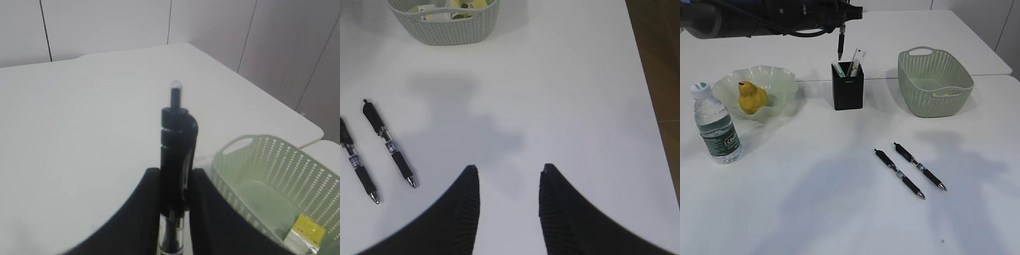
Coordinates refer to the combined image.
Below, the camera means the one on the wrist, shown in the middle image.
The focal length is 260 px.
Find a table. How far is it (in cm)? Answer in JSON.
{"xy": [563, 95], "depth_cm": 40.1}
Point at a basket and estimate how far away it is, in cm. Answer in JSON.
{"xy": [443, 24], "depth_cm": 34.4}
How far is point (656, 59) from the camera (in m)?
1.253
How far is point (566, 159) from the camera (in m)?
0.371
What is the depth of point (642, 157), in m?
0.378
